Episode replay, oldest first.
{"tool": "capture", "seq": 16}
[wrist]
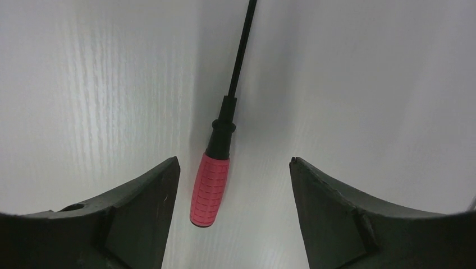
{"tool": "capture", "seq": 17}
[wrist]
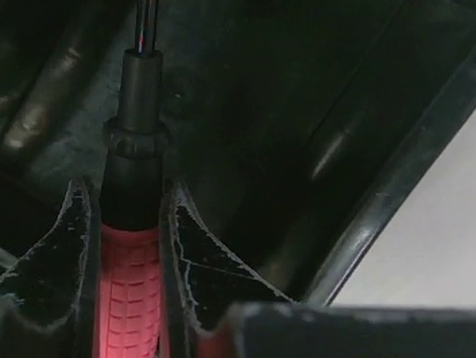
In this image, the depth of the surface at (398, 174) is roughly 14 cm.
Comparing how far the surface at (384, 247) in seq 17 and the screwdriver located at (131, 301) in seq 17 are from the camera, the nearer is the screwdriver located at (131, 301) in seq 17.
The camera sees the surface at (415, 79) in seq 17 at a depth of 17 cm.
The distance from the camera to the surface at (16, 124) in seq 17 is 21 cm.
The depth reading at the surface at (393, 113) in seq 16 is 19 cm.
